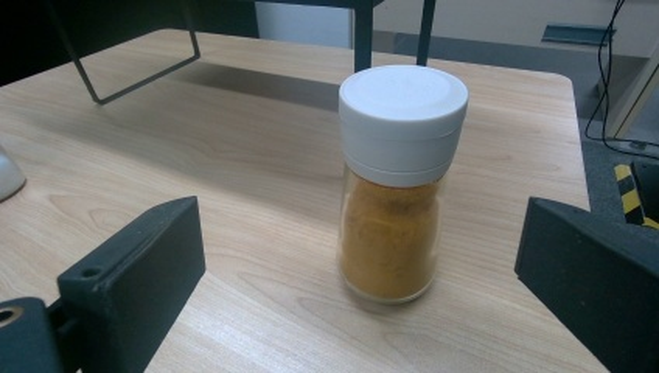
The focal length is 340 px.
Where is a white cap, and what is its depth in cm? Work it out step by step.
Location: (401, 101)
Edges: (342, 125), (460, 125)
Size in pixels = 460 - 342 = 118 px
Physical size ≈ 6.0 cm
Distance = focal length × physical size / size in pixels = 340 × 6.0 / 118 = 17.3 cm
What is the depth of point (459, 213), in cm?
33.7
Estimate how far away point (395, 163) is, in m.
0.173
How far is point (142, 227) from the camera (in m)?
0.074
